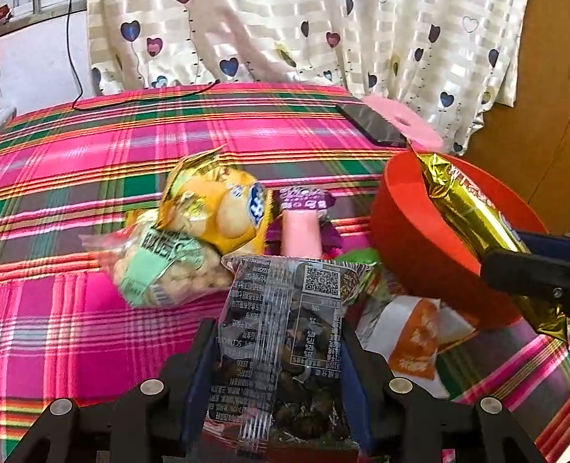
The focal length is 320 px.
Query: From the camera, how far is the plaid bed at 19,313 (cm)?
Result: 17.3 cm
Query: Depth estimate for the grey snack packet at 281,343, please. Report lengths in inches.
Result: 4.0 in
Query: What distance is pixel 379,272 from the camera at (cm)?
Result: 19.6 cm
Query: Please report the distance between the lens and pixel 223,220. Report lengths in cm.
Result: 19.2 cm
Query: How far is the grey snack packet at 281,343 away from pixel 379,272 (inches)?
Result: 4.5 in
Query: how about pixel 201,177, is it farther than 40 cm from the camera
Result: no
